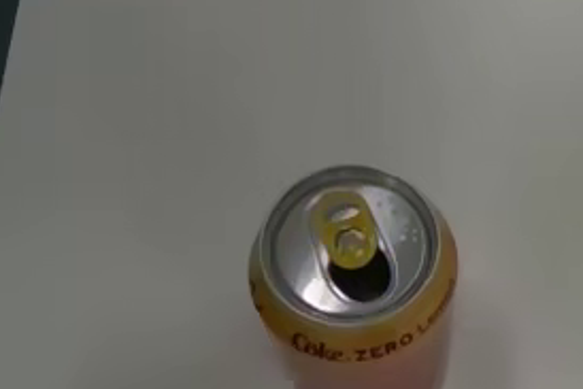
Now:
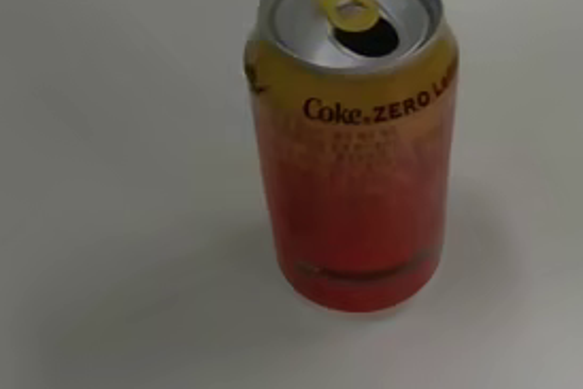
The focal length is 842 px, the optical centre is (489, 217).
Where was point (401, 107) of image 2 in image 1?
[382, 349]
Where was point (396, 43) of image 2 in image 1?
[388, 283]
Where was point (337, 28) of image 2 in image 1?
[332, 262]
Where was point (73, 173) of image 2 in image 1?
[124, 250]
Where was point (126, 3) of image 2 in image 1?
[196, 53]
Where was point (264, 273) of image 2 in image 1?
[280, 383]
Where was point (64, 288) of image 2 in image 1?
[102, 375]
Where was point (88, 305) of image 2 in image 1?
out of view
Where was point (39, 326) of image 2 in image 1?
out of view
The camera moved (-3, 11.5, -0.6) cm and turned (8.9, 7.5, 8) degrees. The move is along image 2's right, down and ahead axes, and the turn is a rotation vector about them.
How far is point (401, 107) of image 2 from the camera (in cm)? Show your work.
Match in image 1: (382, 349)
Lens distortion: small
Corrected for the turn = (382, 349) rotated by (-8.9, -7.5, -8) degrees = (291, 515)
Parallax in y = 515 - 107 = 408 px
Pixels from centre = 515 - 217 = 298 px
Depth = (focal length · move down - pixels from centre · move ahead) / parallax = (842 · 11.5 - 298 · (-0.6)) / 408 = (9683 - (-178.8)) / 408 = 9861.8 / 408 = 24.2 cm
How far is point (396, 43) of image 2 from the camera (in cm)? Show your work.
Match in image 1: (388, 283)
Lens distortion: small
Corrected for the turn = (388, 283) rotated by (-8.9, -7.5, -8) degrees = (290, 443)
Parallax in y = 443 - 43 = 400 px
Pixels from centre = 443 - 217 = 226 px
Depth = (focal length · move down - pixels from centre · move ahead) / parallax = (842 · 11.5 - 226 · (-0.6)) / 400 = (9683 - (-135.6)) / 400 = 9818.6 / 400 = 24.5 cm
